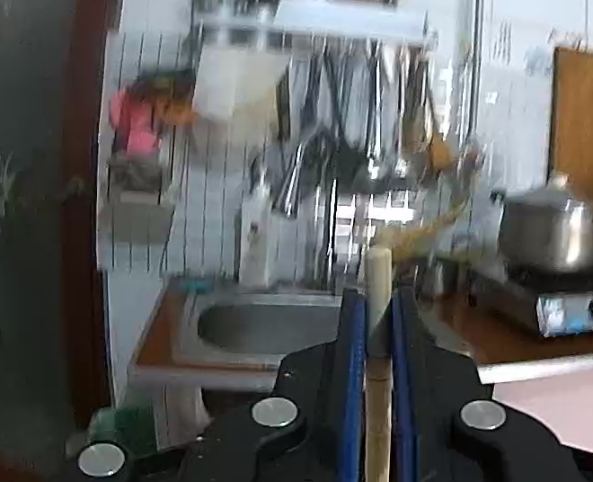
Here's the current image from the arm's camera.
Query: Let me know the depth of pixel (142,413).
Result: 136 centimetres
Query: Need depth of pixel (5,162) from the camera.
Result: 133 centimetres
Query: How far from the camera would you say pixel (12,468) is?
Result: 149 centimetres
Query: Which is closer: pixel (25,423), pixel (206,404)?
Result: Pixel (206,404)
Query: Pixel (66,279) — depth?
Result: 140 centimetres
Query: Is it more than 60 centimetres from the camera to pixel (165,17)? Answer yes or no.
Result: Yes
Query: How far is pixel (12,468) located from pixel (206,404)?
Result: 98 centimetres
